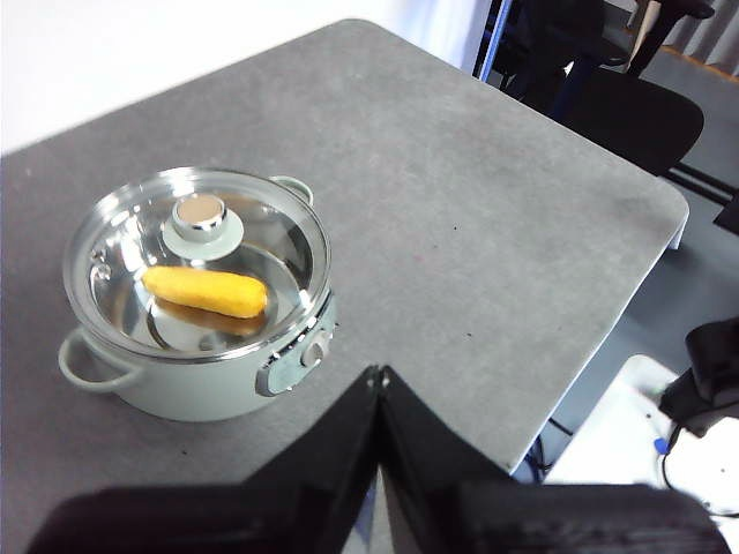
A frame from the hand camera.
What depth does the camera see the corn at? I need it in cm.
~55 cm

How far back from the lens is the point at <620, 174>? I need it in cm.
~89 cm

